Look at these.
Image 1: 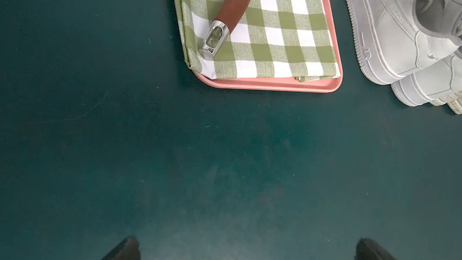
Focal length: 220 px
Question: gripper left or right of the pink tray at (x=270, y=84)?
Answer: left

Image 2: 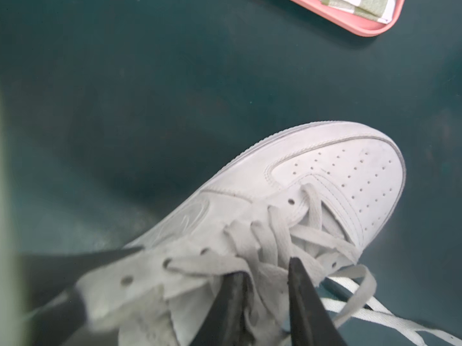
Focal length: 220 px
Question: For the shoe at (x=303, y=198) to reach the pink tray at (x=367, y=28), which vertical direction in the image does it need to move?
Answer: up

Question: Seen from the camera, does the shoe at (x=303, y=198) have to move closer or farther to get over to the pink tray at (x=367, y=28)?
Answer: farther

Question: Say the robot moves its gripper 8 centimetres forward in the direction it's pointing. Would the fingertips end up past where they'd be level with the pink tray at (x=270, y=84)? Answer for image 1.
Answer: no

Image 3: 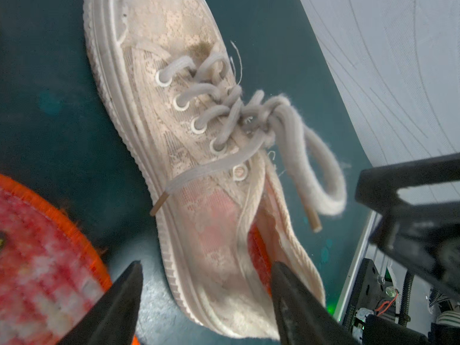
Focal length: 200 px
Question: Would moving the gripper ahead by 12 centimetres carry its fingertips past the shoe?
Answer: yes

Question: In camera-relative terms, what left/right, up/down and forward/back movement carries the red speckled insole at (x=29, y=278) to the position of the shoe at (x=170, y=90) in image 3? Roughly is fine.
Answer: 7 centimetres right / 10 centimetres up / 3 centimetres forward

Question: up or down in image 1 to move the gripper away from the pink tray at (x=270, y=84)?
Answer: down

